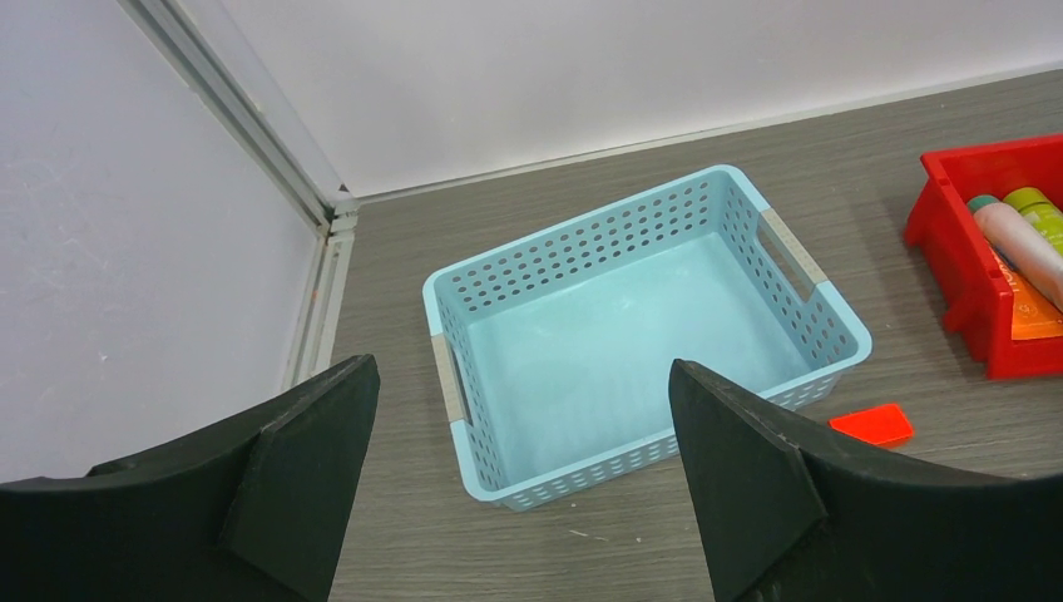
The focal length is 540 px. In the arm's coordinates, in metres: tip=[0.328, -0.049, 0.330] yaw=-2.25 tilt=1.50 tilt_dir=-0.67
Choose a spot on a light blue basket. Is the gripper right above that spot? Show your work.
Light blue basket: pixel (802, 270)
Where the gripper would land: (618, 572)
Gap right in the image ≈ 0.164 m
Gap up in the image ≈ 0.184 m
Image right, in the arm's axes = (cos(yaw), sin(yaw)) = (cos(-2.25), sin(-2.25)) = (-0.628, -0.778)
Image up, in the arm's axes = (-sin(yaw), cos(yaw)) = (0.778, -0.628)
Move = gap right × image right + gap up × image up = 0.164 × (-0.628, -0.778) + 0.184 × (0.778, -0.628) = (0.040, -0.243) m
Goal = tip + move = (0.328, -0.049) + (0.040, -0.243) = (0.368, -0.292) m
Distance to move = √(0.040² + (-0.243)²) = 0.246 m
Lined up (within 0.02 m)? 0.246 ≥ 0.02, so no
